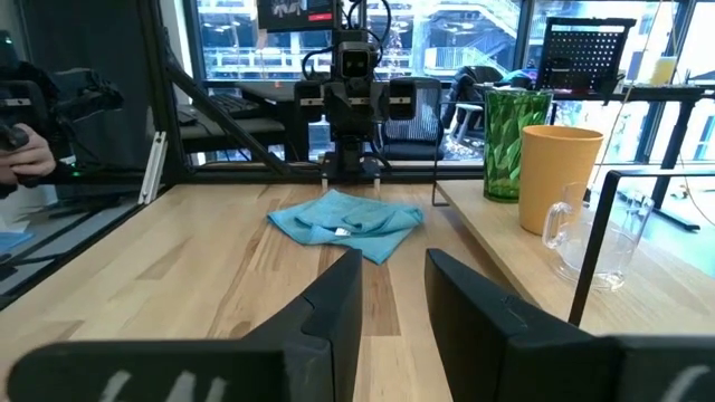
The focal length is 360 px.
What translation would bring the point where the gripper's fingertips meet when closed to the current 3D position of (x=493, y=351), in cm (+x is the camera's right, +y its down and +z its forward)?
(1.2, 0.8, -4.5)

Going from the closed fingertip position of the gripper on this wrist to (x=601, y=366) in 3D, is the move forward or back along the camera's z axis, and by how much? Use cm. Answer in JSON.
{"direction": "back", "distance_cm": 7.0}

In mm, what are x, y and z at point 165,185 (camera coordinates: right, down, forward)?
(-411, -34, 743)

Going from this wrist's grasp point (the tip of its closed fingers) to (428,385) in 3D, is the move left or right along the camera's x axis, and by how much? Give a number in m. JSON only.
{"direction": "right", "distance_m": 0.040}

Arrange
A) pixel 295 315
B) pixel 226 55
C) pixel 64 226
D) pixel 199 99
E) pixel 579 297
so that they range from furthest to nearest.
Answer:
pixel 226 55, pixel 199 99, pixel 64 226, pixel 579 297, pixel 295 315

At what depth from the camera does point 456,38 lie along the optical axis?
3650 millimetres

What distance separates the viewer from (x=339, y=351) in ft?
0.20

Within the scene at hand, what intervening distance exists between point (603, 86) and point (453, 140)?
1447 millimetres

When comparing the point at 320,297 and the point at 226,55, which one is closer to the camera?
the point at 320,297

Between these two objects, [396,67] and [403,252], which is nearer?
[403,252]

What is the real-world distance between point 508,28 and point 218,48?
2.86 metres

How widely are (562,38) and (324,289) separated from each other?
261.9 centimetres

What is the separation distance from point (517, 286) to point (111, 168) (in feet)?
2.76

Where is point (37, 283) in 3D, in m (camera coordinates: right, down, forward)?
(-0.379, 0.093, 0.415)

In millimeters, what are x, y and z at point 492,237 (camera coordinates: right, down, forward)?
(155, 43, 446)

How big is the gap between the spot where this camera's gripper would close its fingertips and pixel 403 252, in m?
0.39

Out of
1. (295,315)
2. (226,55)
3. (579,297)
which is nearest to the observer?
(295,315)

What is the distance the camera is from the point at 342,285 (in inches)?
3.09

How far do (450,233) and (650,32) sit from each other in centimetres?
463.0

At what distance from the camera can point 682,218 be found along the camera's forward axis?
9.321 feet

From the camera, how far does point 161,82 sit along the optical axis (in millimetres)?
676

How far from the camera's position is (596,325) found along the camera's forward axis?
29.8cm

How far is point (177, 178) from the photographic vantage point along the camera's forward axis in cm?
75.0

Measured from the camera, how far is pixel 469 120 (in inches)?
137.68

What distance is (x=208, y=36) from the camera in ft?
11.31

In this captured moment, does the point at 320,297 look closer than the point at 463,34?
Yes
